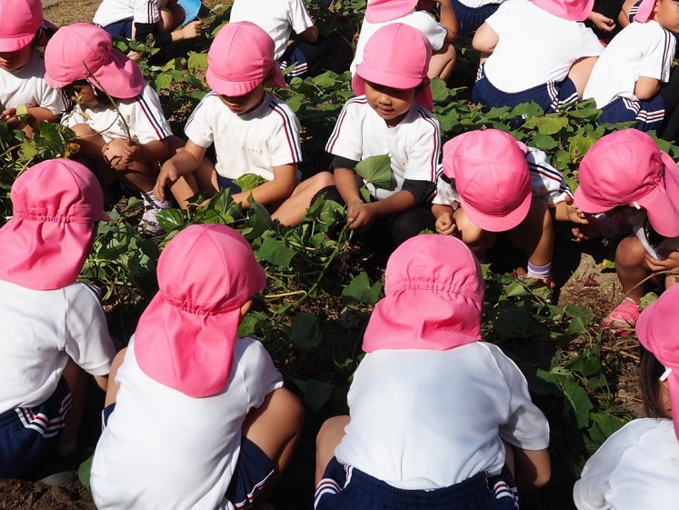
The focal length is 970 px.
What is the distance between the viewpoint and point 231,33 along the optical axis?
3.87m

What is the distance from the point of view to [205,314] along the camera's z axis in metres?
2.46

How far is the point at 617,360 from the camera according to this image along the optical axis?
3.58 m

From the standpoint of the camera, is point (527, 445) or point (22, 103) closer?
point (527, 445)

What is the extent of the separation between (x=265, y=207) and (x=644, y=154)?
157 cm

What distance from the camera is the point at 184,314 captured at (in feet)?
8.09

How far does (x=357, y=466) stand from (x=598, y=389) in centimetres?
124

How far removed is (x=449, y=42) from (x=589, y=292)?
2097 mm

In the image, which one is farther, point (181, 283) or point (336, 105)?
point (336, 105)

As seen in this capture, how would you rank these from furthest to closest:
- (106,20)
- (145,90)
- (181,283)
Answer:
(106,20) > (145,90) > (181,283)

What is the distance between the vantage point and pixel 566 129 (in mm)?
4678

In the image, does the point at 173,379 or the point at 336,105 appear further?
the point at 336,105

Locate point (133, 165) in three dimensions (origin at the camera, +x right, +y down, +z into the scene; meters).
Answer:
(-0.93, -0.40, 4.30)

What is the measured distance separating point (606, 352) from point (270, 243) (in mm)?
1298

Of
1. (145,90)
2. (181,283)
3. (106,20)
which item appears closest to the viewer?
(181,283)

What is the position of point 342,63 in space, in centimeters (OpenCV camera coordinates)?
(2, -123, 615)

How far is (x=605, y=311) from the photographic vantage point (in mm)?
3994

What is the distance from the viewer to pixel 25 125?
442 centimetres

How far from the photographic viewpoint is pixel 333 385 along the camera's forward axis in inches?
129

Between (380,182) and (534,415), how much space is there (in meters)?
1.55

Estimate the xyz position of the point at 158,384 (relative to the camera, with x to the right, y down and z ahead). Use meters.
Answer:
(-0.47, 0.33, 2.47)

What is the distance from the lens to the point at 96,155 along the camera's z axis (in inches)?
174

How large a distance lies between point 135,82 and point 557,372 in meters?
2.26
